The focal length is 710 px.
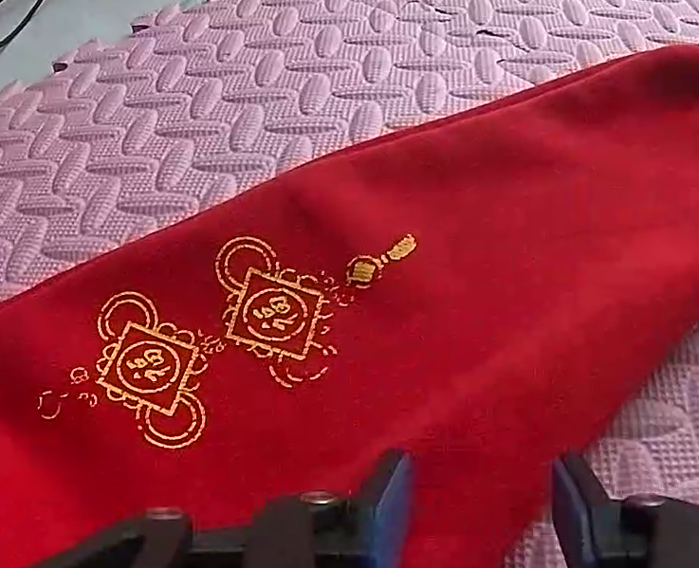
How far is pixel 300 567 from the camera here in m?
0.077

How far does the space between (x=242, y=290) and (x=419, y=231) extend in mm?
63

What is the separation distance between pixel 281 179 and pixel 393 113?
81 mm

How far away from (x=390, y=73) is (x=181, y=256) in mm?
153

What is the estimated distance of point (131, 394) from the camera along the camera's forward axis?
0.675 feet

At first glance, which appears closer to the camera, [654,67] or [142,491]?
[142,491]

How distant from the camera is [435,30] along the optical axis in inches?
14.16

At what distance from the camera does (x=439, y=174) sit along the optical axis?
0.257 metres

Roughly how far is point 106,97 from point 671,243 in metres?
0.282

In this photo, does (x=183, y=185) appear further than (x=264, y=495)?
Yes

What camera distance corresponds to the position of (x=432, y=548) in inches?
5.94

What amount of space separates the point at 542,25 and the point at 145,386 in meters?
0.278

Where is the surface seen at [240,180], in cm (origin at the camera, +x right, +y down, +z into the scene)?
(-4.5, -4.2, 28.5)

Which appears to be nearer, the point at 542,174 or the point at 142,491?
the point at 142,491

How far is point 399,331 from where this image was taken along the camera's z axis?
216 mm

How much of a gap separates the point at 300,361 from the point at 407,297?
0.131 feet

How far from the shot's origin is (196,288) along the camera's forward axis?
22.8 centimetres

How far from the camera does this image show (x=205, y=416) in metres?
0.202

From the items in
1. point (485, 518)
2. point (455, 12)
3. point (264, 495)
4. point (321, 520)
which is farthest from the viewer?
point (455, 12)

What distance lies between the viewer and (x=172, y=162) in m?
0.300

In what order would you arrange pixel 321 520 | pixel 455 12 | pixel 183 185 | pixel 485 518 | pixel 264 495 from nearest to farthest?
pixel 321 520, pixel 485 518, pixel 264 495, pixel 183 185, pixel 455 12

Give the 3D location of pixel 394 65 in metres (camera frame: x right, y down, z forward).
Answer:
(0.020, -0.107, 0.336)

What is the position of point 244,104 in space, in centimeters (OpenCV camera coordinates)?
(-5.1, -8.4, 32.5)
